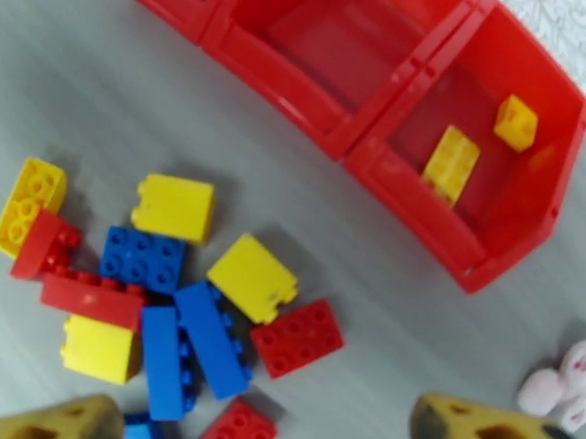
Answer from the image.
Given the location of the plush toy at (576, 388), what camera-frame translation (left/right, up/down, forward/back) would bring the yellow brick at (246, 273) to it?
A. right by 10.0 inches, up by 4.0 inches and back by 0.1 inches B. left by 10.0 inches, down by 4.0 inches and back by 0.1 inches C. left by 10.0 inches, up by 4.0 inches and back by 0.1 inches D. right by 10.0 inches, down by 4.0 inches and back by 0.1 inches
Answer: D. right by 10.0 inches, down by 4.0 inches and back by 0.1 inches
Is the blue brick at (218, 352) over to the right of my hand?
A. No B. Yes
Answer: A. No
For reaching the yellow brick at (246, 273), does the blue brick at (218, 352) go up or down in the picture?
A. up B. down
Answer: A. up
